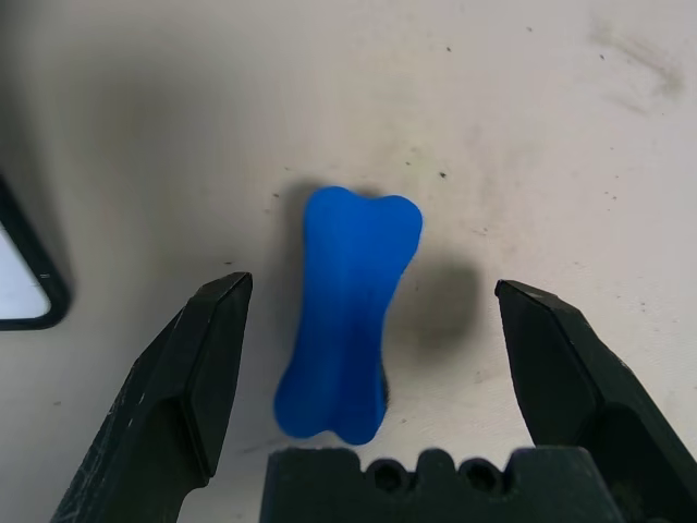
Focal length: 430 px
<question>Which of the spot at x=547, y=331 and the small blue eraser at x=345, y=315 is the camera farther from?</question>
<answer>the small blue eraser at x=345, y=315</answer>
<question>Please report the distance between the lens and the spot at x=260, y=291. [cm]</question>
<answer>about 13.5 centimetres</answer>
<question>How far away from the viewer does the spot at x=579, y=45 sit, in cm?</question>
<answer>about 13.5 centimetres</answer>
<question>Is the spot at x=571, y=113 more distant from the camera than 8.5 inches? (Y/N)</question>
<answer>N</answer>
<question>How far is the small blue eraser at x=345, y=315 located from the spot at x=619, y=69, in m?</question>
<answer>about 0.117 metres</answer>
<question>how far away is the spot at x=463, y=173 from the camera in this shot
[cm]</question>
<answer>about 13.3 centimetres</answer>
